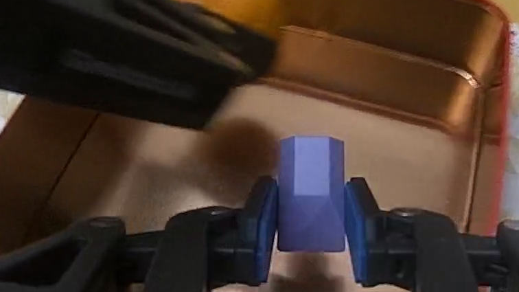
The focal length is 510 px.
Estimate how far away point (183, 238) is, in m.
0.085
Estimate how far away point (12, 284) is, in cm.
6.0
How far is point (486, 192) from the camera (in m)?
0.185
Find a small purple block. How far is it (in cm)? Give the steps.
Location: (310, 163)
Opposite edges: (311, 136), (311, 251)
Apparent size = 251 − 136 = 115 px
Actual size ≈ 3.0 cm
Depth = focal length × actual size ÷ apparent size = 510 × 3.0 ÷ 115 = 13.3 cm
